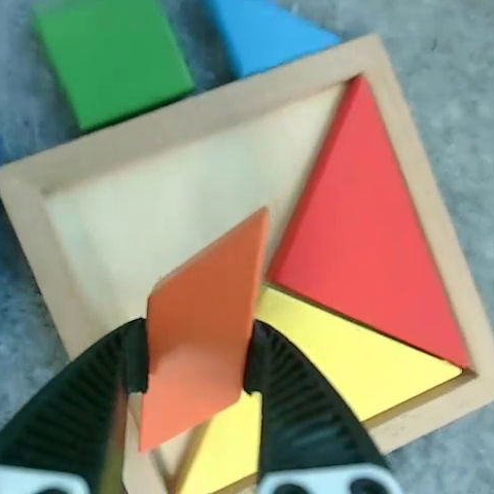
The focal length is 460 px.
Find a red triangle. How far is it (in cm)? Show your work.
Location: (359, 248)
Edge pixels: (267, 275), (417, 220)
Apparent size = sqrt((417 - 267)**2 + (275 - 220)**2) = 160 px
Physical size ~ 5.0 cm
Distance = focal length * physical size / apparent size = 460 * 5.0 / 160 = 14.4 cm
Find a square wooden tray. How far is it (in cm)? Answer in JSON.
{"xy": [175, 126], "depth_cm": 13.3}
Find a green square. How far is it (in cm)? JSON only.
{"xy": [113, 57], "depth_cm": 13.0}
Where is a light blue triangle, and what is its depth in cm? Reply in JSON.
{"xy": [261, 31], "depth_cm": 13.7}
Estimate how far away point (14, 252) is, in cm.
13.4
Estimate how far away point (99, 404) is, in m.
0.090
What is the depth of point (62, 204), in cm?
13.5
